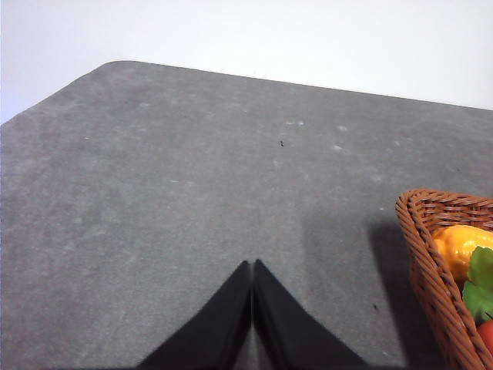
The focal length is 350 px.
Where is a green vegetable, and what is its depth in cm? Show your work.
Position in the image: (478, 289)
Endpoints: (477, 247), (477, 324)
Size in the image = 324 - 247 = 77 px
Real size ≈ 4.8 cm
Depth = focal length × real size / size in the image = 350 × 4.8 / 77 = 21.8 cm
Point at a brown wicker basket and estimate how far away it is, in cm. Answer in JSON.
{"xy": [432, 288], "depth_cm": 20.8}
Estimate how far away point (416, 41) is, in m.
0.68
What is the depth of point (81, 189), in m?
0.35
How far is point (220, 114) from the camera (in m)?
0.55
